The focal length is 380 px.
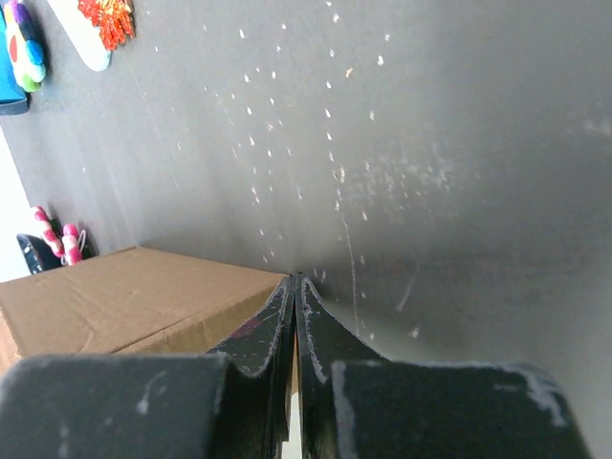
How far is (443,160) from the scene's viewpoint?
9.6 centimetres

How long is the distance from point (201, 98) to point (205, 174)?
0.04 meters

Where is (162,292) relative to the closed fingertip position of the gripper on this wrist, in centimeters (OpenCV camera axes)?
(-6.0, 0.6, 1.8)

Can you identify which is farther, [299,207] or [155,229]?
[155,229]

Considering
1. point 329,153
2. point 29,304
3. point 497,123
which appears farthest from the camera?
point 29,304

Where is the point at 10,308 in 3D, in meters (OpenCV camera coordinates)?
(-0.140, 0.036, 0.176)

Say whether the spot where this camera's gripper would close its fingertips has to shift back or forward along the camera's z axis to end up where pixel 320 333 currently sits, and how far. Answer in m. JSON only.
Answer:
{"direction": "back", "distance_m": 0.059}

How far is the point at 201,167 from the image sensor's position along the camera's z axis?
0.18m

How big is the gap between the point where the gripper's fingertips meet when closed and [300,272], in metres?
0.005

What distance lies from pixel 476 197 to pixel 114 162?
261 mm

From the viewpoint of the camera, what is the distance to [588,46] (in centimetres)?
6.9

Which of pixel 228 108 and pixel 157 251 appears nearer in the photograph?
pixel 228 108

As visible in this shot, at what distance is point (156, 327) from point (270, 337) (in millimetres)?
62

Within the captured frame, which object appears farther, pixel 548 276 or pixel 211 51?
pixel 211 51

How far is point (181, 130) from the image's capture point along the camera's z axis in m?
0.19

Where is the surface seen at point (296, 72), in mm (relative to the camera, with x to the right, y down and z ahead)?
(-3, -53, 123)

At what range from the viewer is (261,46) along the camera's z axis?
0.431 feet

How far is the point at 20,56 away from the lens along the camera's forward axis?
12.39 inches

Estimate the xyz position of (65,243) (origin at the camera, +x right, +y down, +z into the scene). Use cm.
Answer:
(-24.6, 1.1, 38.0)

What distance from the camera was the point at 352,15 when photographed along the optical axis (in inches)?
4.04

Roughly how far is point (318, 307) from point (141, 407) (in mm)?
81

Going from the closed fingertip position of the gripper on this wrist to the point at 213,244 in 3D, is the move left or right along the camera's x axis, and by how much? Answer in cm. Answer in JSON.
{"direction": "left", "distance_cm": 4.5}

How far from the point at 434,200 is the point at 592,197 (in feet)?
0.11

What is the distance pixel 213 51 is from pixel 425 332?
0.13 meters

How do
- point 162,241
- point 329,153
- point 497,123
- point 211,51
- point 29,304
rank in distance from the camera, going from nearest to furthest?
1. point 497,123
2. point 329,153
3. point 211,51
4. point 29,304
5. point 162,241

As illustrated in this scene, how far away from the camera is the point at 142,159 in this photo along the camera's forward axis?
0.774ft

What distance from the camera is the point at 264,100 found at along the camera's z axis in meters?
0.14
